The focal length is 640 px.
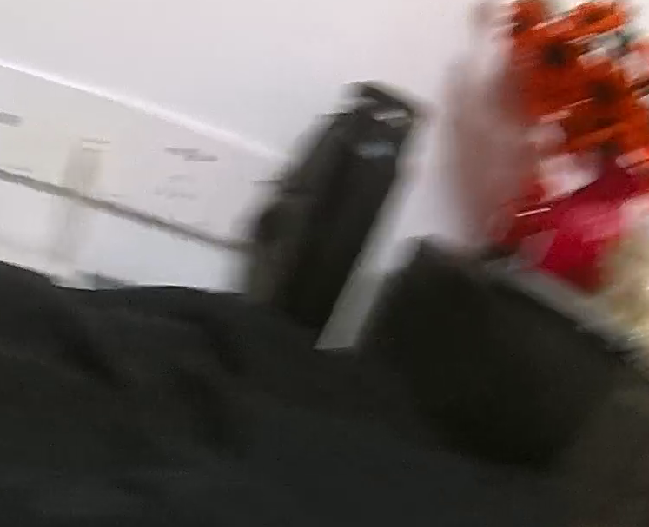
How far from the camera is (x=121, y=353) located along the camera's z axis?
0.313 metres

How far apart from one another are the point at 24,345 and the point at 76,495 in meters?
0.115

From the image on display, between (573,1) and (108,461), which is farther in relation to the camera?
(573,1)

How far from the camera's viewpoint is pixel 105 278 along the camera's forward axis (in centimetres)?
56.7

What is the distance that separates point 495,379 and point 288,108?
1.031 ft

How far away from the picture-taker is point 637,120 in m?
0.538

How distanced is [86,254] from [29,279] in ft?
0.771

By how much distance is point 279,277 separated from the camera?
1.833 ft

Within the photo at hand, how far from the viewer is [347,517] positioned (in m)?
0.261

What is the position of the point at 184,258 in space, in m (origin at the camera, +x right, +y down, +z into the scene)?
(-0.131, -0.007, 0.606)

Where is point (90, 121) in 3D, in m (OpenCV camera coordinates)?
(-0.202, -0.132, 0.543)

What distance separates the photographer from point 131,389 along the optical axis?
0.293 meters

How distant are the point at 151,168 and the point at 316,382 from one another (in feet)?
1.008

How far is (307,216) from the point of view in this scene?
55.2 centimetres

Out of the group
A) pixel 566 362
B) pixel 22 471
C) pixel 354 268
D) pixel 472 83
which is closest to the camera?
pixel 22 471

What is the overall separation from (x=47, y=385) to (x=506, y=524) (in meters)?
0.246

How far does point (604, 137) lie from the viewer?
560 millimetres

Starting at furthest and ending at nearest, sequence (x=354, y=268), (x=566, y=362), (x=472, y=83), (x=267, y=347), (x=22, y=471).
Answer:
(x=472, y=83)
(x=354, y=268)
(x=566, y=362)
(x=267, y=347)
(x=22, y=471)

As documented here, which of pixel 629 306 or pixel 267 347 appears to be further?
pixel 629 306

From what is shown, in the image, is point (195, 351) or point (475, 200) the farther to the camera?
point (475, 200)

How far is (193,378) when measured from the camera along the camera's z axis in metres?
0.314

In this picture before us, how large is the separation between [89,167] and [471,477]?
0.419 meters

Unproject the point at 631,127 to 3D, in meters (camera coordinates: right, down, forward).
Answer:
(0.279, -0.135, 0.539)
